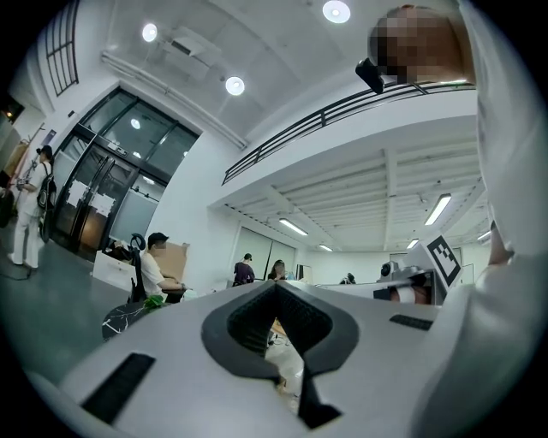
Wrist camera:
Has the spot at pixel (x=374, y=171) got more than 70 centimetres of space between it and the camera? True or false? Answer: True
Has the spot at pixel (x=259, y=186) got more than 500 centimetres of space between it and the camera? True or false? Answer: False
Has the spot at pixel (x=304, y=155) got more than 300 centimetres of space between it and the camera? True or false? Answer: False
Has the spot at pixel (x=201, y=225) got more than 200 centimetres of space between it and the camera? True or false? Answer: True
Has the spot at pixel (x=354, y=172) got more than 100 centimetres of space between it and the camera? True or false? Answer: True
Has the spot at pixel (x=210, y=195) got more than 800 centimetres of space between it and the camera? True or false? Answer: False
